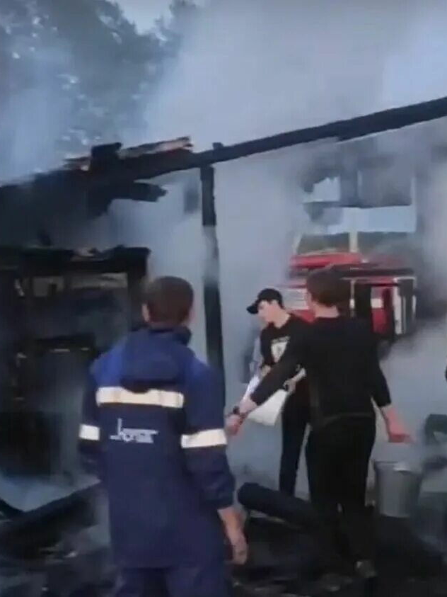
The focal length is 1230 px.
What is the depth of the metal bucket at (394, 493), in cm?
514.5
